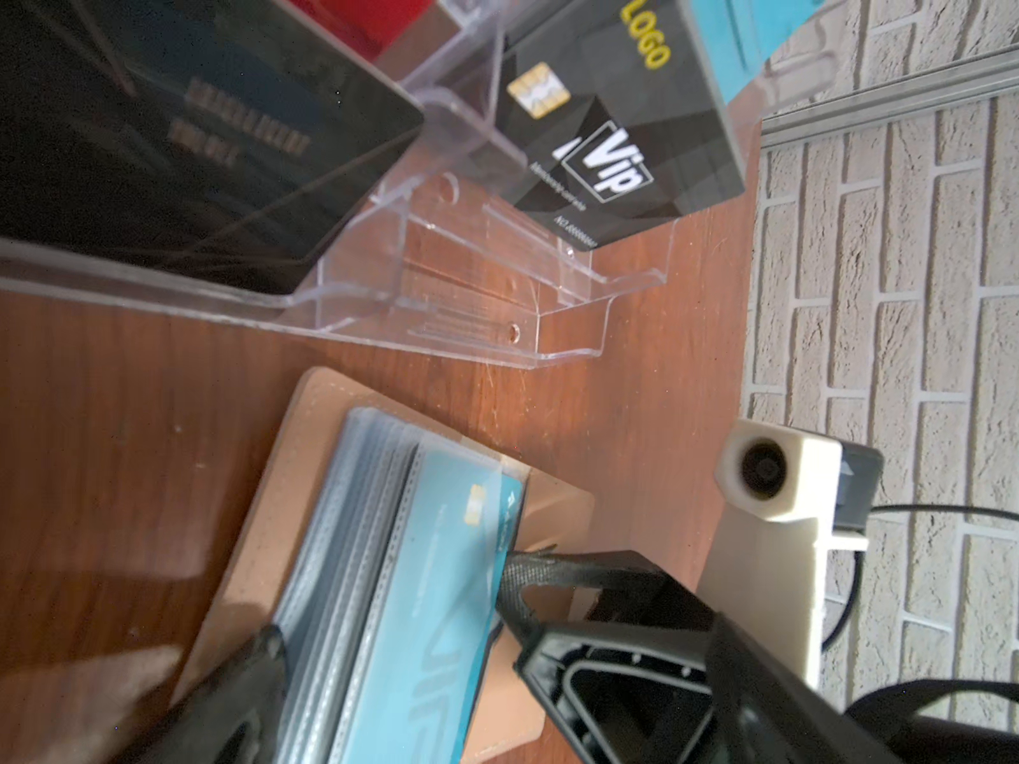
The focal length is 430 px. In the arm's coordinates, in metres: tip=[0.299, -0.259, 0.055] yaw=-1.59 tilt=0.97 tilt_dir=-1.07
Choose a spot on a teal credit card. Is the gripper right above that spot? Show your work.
Teal credit card: at (427, 661)
Going straight down, the gripper lands at: (402, 601)
Gap right in the picture ≈ 0.009 m
Gap up in the picture ≈ -0.020 m
Picture right, in the arm's axes = (cos(yaw), sin(yaw)) = (cos(-1.59), sin(-1.59)) = (-0.019, -1.000)
Picture up, in the arm's axes = (-sin(yaw), cos(yaw)) = (1.000, -0.019)
Move = gap right × picture right + gap up × picture up = 0.009 × (-0.019, -1.000) + (-0.020) × (1.000, -0.019) = (-0.020, -0.009) m
New position = tip + move = (0.299, -0.259) + (-0.020, -0.009) = (0.279, -0.268) m
Length of the move = √((-0.020)² + (-0.009)²) = 0.022 m
Lined up (within 0.02 m)? 0.022 ≥ 0.02, so no
